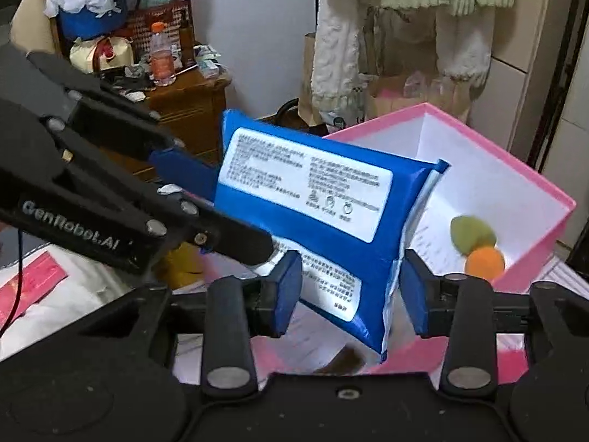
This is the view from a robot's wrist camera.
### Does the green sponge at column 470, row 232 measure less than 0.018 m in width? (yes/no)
no

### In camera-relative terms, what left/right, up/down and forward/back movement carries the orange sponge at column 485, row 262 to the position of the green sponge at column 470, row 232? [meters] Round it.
left 0.01, then up 0.02, then forward 0.03

